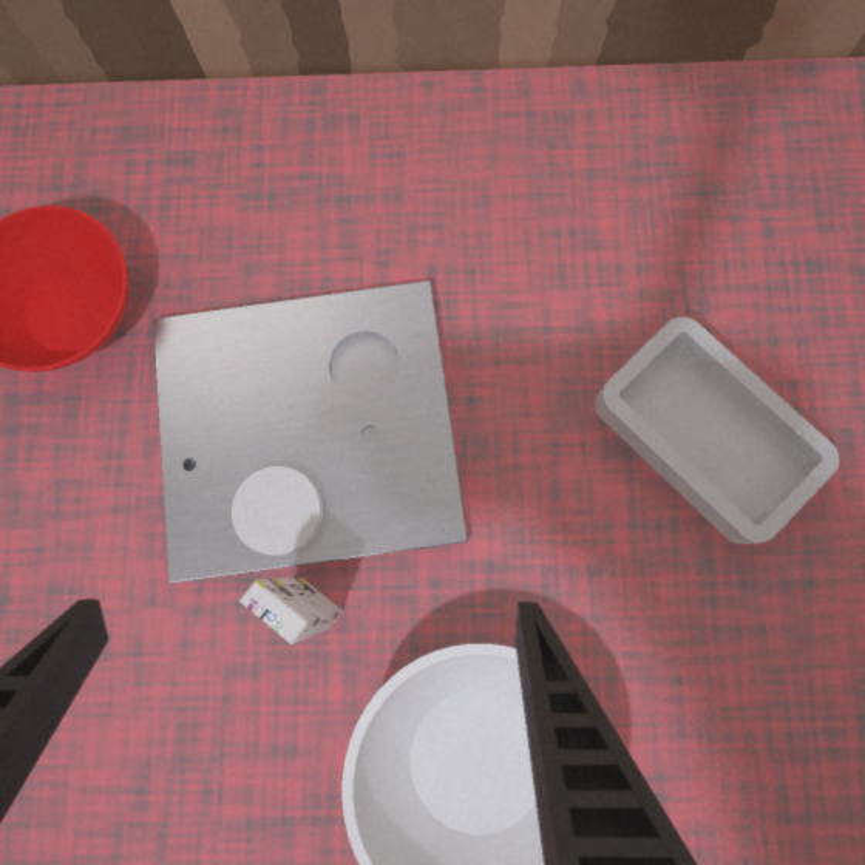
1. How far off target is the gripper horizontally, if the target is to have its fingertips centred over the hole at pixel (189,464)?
approximately 12.7 cm
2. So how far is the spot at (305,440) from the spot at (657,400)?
approximately 18.9 cm
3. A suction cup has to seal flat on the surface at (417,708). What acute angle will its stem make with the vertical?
approximately 54 deg
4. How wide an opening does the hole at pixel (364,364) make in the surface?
approximately 3.8 cm
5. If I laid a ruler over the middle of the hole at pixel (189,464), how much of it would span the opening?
approximately 0.7 cm
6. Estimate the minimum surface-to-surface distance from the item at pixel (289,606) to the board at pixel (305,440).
approximately 0.7 cm
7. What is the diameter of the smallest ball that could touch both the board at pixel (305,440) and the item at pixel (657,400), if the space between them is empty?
approximately 7.9 cm
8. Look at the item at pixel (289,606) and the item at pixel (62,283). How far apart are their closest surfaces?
approximately 15.5 cm
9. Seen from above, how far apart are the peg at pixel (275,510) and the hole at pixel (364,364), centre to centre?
approximately 9.0 cm
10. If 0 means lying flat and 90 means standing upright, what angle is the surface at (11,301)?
approximately 52 deg
